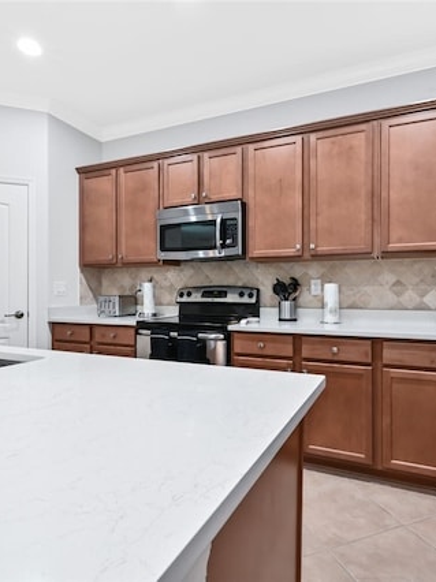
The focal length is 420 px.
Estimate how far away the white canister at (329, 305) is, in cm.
292.0
